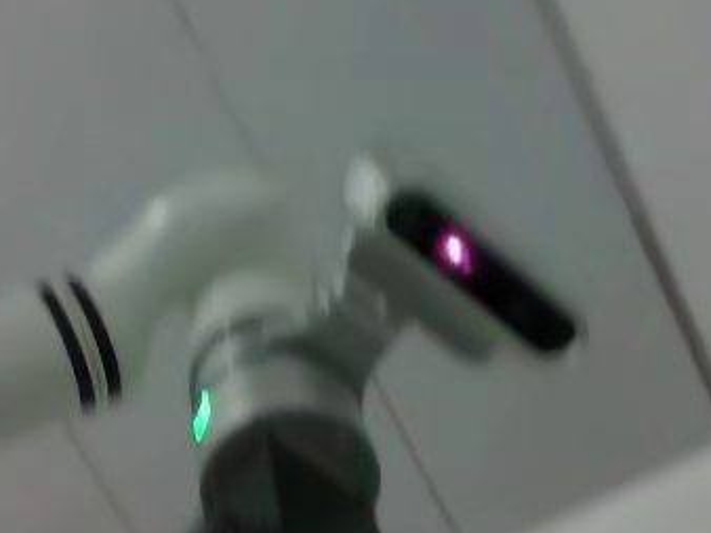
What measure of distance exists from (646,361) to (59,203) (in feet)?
2.432

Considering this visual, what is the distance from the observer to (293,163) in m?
1.511

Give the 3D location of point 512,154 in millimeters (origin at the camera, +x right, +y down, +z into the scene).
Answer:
(185, -132, 1508)

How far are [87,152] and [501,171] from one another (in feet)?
1.601

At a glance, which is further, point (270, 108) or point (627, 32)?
point (270, 108)

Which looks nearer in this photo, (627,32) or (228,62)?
(627,32)

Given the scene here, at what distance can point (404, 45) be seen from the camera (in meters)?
1.473

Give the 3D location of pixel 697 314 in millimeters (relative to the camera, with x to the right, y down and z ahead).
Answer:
(402, 57, 1497)

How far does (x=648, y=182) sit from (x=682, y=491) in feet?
2.187

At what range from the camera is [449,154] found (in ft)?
4.948

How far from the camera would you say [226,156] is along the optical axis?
150.8 cm

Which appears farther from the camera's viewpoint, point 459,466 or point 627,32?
point 459,466

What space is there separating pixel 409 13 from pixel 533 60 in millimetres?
153

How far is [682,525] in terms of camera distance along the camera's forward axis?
78.6 centimetres

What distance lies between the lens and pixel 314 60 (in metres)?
1.477

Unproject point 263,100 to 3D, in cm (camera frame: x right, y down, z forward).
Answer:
(-10.6, -19.3, 149.0)

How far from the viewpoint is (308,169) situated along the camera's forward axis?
1.513 meters

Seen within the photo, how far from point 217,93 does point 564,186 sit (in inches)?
16.66

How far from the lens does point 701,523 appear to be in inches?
30.60

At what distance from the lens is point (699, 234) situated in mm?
1326

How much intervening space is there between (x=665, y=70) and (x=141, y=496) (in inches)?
33.79
